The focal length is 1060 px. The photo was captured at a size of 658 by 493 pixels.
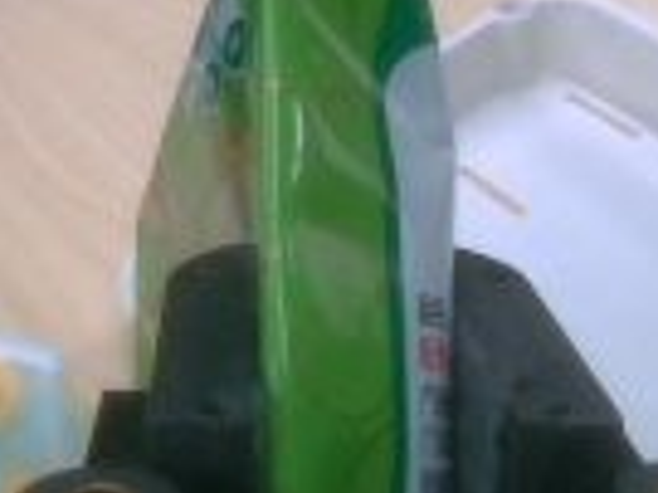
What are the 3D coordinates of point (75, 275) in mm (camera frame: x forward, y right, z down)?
(410, -100, 12)

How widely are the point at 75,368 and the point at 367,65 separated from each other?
317 mm

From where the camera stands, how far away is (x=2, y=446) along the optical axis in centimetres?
28.8

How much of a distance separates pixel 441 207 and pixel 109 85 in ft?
1.371

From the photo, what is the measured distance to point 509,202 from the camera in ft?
1.280

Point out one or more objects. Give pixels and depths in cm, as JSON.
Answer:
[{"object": "packet", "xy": [329, 163], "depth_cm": 8.3}]

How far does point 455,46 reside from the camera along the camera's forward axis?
39.8cm

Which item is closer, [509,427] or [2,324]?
[509,427]

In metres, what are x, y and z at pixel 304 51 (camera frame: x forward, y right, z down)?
(0.083, -0.002, -0.015)

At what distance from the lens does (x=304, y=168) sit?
83 millimetres

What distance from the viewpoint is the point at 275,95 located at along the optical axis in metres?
0.083

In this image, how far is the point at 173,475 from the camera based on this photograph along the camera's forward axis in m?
0.075

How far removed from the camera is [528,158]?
403mm

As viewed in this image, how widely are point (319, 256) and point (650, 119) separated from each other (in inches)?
13.52

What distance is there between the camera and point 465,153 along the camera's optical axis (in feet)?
1.344

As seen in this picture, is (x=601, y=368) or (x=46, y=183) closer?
(x=601, y=368)

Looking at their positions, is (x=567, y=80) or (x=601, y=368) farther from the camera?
(x=567, y=80)
